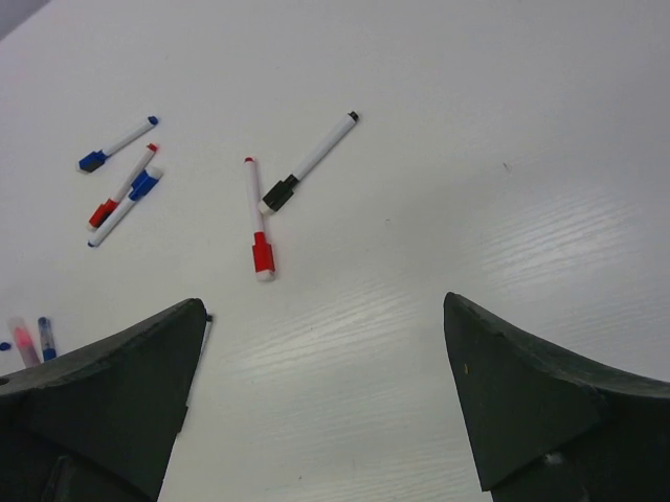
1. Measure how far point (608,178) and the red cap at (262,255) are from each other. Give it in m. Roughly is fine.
Around 0.25 m, point to point.
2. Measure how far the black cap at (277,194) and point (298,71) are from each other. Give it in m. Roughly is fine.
Around 0.12 m, point to point.
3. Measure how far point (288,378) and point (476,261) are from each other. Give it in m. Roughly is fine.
Around 0.17 m, point to point.
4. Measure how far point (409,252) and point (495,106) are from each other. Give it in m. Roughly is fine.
Around 0.12 m, point to point.
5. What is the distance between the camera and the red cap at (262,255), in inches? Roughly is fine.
About 13 in from the camera.
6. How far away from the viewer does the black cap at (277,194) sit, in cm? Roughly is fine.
Approximately 34 cm.
